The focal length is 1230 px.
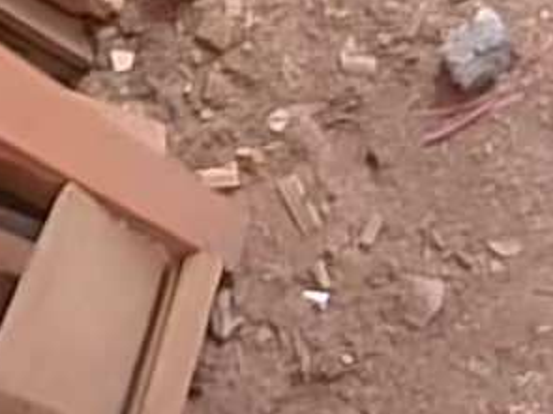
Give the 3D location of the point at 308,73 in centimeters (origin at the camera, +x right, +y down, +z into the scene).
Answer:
(4.0, -16.6, 153.2)

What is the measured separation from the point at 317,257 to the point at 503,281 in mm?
227

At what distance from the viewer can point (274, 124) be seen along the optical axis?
1.524 meters

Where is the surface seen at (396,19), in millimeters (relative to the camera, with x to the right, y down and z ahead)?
(149, -233, 1528)

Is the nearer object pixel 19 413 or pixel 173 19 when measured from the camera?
pixel 19 413

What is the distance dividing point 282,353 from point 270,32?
398 millimetres

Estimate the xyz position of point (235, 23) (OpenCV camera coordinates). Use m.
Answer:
(-0.051, -0.230, 1.541)

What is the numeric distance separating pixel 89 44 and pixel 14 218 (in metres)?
0.448

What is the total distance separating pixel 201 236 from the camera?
54.23 inches

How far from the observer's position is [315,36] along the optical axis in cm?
153.5

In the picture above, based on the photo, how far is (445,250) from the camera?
1489 millimetres

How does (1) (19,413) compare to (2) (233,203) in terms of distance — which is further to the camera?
(2) (233,203)

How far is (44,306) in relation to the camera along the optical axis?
3.755 ft

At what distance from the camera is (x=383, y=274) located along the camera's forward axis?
4.862 ft

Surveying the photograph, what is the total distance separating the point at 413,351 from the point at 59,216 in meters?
0.524

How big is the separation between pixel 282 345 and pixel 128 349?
214 mm

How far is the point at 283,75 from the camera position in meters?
1.534

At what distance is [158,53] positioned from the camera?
1539 millimetres

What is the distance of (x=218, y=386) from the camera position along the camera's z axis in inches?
58.08

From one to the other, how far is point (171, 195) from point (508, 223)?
428mm
